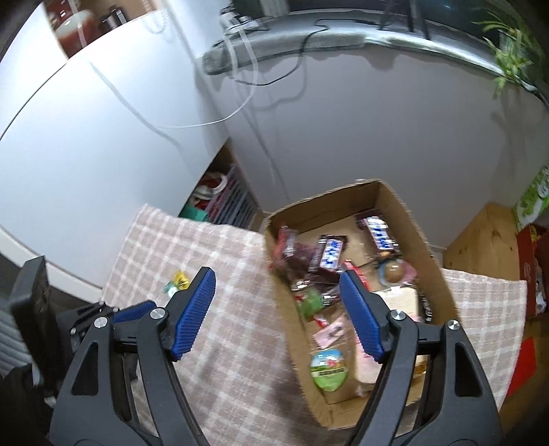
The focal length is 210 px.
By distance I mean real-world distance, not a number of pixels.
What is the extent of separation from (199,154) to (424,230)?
91.1 centimetres

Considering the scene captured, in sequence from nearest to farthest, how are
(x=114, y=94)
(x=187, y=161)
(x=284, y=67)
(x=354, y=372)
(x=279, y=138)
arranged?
(x=354, y=372)
(x=114, y=94)
(x=284, y=67)
(x=187, y=161)
(x=279, y=138)

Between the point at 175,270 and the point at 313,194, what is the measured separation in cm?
63.7

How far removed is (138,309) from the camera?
166 mm

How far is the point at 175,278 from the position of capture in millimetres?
312

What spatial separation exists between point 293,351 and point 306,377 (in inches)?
1.41

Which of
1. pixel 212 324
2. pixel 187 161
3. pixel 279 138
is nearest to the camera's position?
pixel 212 324

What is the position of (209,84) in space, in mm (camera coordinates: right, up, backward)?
(-201, 401, -530)

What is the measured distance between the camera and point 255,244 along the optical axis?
0.32m

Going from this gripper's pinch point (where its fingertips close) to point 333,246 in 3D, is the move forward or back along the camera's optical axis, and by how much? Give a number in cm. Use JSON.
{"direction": "forward", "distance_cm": 12.3}

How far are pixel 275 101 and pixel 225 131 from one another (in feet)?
0.79

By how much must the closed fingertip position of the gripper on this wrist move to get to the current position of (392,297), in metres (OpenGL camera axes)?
(0.127, -0.052, -0.067)

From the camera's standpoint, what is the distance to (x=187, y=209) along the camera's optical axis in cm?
69.9

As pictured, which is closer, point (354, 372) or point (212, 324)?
point (354, 372)

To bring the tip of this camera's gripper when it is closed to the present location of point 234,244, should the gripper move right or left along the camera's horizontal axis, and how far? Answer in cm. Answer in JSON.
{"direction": "left", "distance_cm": 6.5}

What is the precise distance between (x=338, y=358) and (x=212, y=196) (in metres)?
0.68

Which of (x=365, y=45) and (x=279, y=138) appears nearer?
(x=365, y=45)

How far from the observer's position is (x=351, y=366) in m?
0.17

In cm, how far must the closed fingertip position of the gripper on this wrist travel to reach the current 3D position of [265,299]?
15.8

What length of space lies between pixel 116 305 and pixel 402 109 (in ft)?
2.54

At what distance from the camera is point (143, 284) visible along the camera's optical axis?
324 mm

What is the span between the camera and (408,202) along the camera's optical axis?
2.153 feet

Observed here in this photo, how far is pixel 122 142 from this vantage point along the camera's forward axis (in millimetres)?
356

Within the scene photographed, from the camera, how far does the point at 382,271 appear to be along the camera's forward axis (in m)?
0.24

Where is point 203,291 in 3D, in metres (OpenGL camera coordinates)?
(-0.035, -0.036, -0.095)

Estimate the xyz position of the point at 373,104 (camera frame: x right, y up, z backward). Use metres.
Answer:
(0.237, 0.274, -0.424)

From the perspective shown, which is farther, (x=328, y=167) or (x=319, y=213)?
(x=328, y=167)
